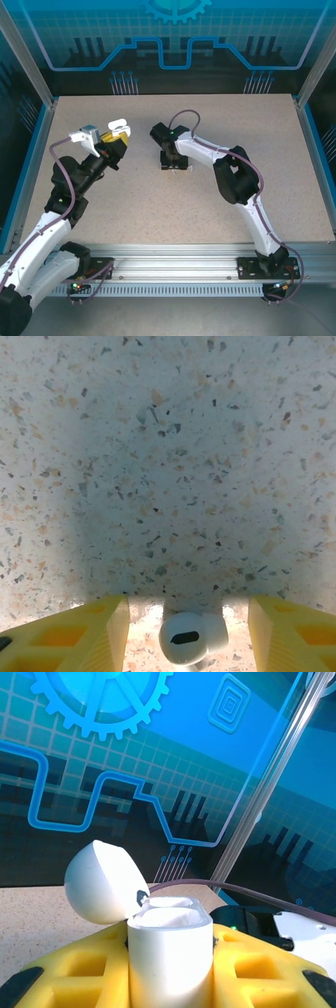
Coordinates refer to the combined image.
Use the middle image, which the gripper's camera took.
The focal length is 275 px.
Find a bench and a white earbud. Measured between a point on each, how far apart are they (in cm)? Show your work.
Bench: pixel (183, 441), depth ≈ 7.9 cm
White earbud: pixel (184, 638), depth ≈ 8.1 cm
Difference in the image plane ≈ 5.8 cm
Depth difference = 8.1 - 7.9 = 0.2 cm
Total distance = sqrt(difference in the image plane^2 + depth difference^2) = sqrt(5.8^2 + 0.2^2) = 5.8 cm
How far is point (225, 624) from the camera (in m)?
0.089
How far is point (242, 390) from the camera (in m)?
0.075
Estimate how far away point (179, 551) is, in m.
0.088
